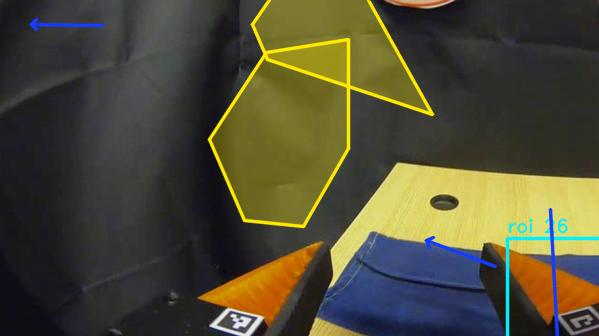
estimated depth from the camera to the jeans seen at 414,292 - 36.2 cm
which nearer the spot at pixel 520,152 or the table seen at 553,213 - the table seen at 553,213
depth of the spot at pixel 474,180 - 57.9 cm
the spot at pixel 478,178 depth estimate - 58.1 cm
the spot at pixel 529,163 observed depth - 50.5 cm
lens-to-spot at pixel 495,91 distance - 45.7 cm
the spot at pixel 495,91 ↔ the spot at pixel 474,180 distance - 23.9 cm
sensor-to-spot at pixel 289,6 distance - 56.4 cm
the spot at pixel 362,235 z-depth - 51.1 cm
